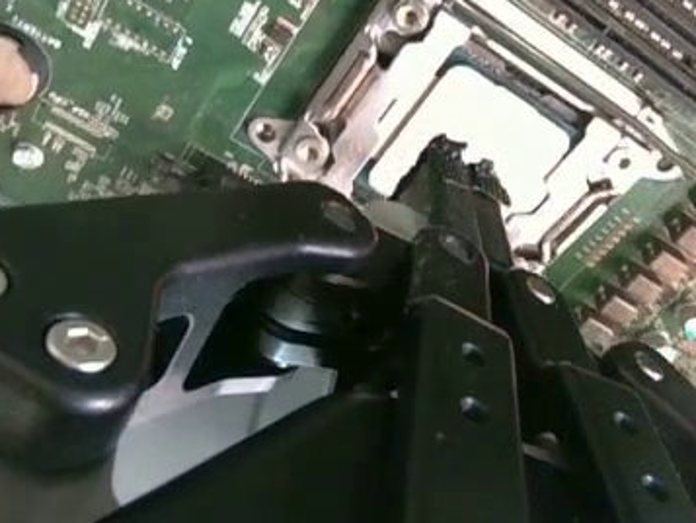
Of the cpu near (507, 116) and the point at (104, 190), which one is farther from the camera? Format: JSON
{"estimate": "point at (104, 190)"}

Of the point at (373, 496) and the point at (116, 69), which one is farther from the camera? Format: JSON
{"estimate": "point at (116, 69)"}

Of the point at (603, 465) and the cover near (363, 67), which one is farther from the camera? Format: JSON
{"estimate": "cover near (363, 67)"}

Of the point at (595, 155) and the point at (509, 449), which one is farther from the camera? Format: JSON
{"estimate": "point at (595, 155)"}

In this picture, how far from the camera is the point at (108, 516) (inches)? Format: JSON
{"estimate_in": 2.6}

